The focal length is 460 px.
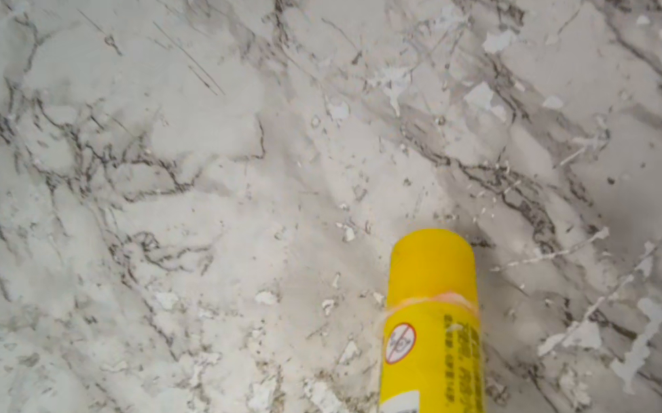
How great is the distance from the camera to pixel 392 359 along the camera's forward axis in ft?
0.329

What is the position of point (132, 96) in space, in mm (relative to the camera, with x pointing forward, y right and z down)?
(203, -74, -38)

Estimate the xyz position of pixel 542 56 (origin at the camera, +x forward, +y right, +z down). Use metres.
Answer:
(0.167, 0.080, -0.052)

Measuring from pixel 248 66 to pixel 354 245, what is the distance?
0.084 m

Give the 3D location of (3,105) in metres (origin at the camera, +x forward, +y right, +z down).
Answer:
(0.216, -0.126, -0.035)

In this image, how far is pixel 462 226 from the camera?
0.488ft

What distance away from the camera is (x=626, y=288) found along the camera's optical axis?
127mm

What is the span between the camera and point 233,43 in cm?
20.2

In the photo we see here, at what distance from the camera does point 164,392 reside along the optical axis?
0.498 ft

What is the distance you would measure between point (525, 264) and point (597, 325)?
0.093ft

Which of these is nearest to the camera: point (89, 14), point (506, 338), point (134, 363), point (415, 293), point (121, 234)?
point (415, 293)

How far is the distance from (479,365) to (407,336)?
0.018 m

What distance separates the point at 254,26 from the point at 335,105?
5.1cm

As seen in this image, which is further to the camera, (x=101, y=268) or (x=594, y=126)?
(x=101, y=268)

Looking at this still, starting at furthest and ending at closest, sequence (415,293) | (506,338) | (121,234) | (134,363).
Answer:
(121,234), (134,363), (506,338), (415,293)

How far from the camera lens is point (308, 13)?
0.655ft

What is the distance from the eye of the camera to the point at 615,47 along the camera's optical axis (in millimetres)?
161

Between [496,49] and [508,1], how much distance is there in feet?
0.073

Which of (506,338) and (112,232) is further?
(112,232)

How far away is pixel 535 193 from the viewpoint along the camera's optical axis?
147mm

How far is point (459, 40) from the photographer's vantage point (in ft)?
0.584

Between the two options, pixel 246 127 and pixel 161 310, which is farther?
pixel 246 127

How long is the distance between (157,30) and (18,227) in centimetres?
8.8
